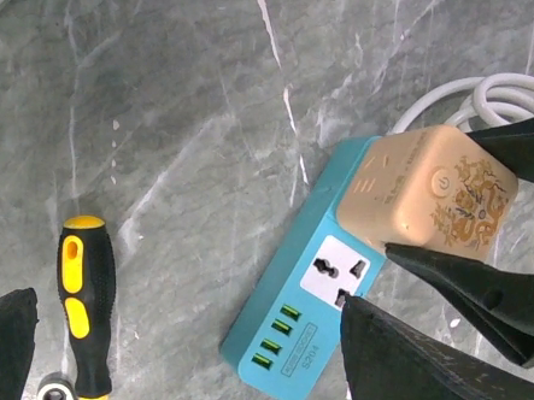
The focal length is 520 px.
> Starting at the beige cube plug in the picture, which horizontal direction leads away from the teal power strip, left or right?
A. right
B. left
A
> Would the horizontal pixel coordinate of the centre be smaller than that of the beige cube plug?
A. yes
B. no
A
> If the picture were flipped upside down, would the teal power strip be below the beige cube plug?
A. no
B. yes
A
